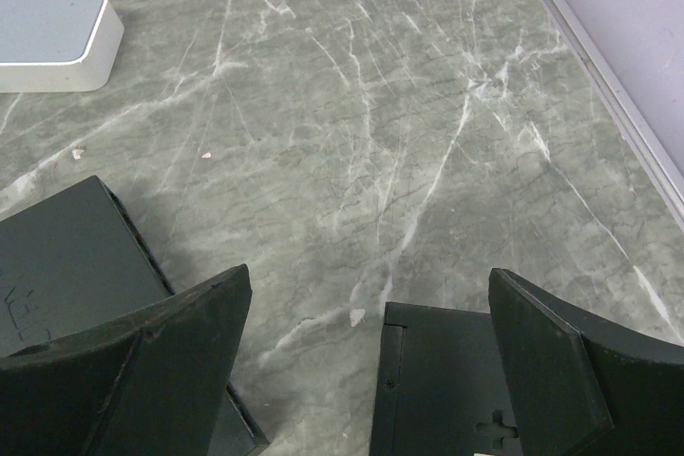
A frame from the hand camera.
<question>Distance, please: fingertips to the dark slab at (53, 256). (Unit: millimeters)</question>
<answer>152 millimeters in a straight line.</answer>
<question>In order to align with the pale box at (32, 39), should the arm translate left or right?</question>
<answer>Easy: left.</answer>
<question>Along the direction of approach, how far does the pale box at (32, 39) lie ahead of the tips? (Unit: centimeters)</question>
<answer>17.3 centimeters.</answer>
